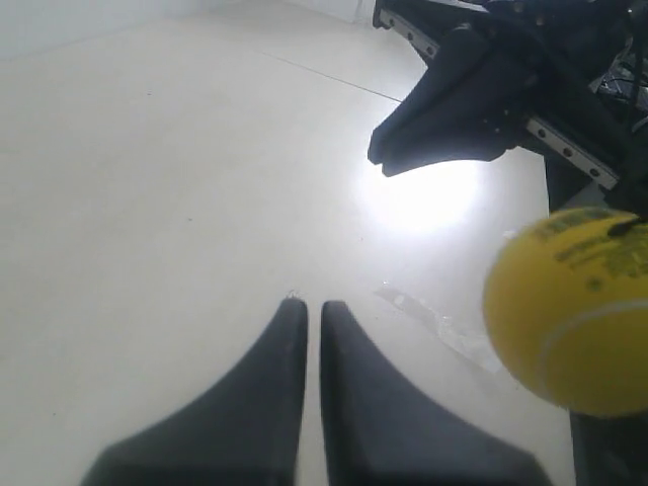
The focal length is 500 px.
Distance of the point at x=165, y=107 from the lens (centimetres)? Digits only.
62.9
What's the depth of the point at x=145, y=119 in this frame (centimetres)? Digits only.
59.3
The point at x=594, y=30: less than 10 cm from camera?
No.
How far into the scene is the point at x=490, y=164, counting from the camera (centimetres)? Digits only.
69.9
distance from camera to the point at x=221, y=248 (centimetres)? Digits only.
43.2
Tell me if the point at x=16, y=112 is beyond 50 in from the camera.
No.
